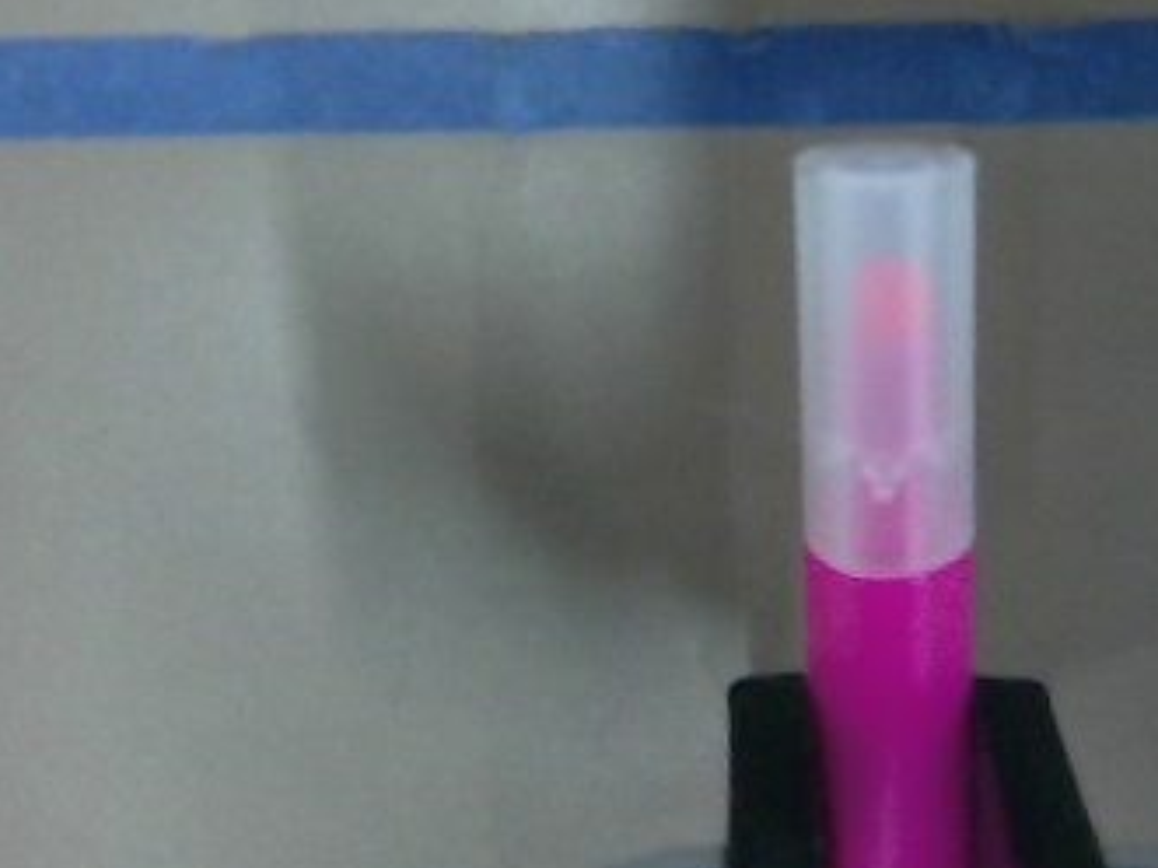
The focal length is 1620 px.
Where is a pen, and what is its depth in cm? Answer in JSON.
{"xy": [886, 246], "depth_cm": 14.0}
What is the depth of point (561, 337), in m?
0.165
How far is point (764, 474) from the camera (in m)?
0.168
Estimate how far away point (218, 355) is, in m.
0.166
